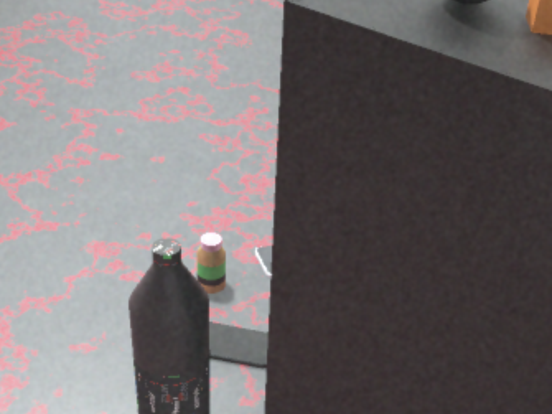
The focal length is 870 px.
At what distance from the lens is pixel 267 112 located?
1843 mm

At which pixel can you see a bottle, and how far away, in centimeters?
(211, 263), 134.2 centimeters

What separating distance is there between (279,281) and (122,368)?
44.4cm

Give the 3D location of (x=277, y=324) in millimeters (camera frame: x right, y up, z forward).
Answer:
(2, -123, 917)

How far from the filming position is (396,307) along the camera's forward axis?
0.813m

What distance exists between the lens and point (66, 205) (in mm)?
1548

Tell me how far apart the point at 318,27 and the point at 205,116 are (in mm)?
1118

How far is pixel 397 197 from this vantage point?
29.51 inches

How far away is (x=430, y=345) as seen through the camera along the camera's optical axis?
2.666ft

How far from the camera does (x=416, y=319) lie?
2.647 feet

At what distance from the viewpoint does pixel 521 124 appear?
2.134ft

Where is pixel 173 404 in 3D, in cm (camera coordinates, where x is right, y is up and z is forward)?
(-12.0, -23.5, 105.2)

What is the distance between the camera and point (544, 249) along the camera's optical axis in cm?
69.1
